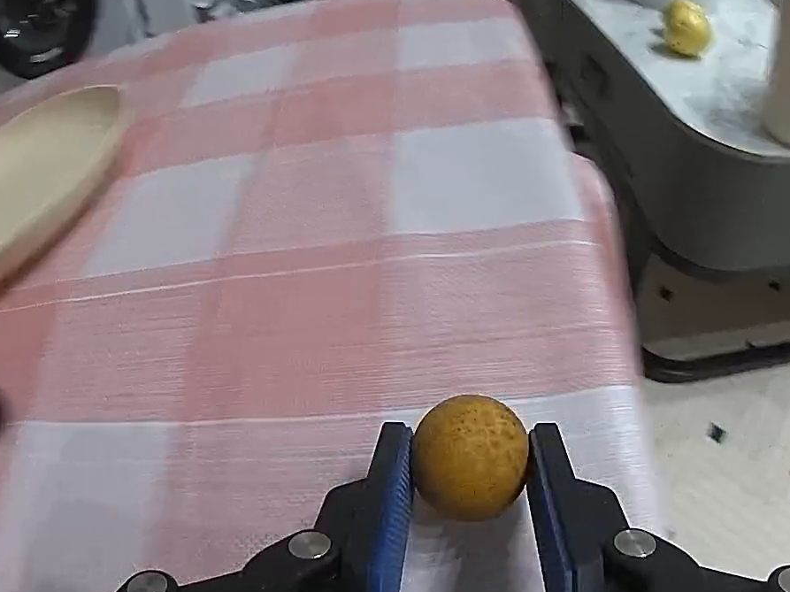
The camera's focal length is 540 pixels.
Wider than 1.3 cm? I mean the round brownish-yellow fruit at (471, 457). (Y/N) Y
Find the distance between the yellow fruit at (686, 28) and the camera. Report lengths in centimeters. 45.8 cm
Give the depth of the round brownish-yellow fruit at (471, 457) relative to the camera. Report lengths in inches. 3.9 in
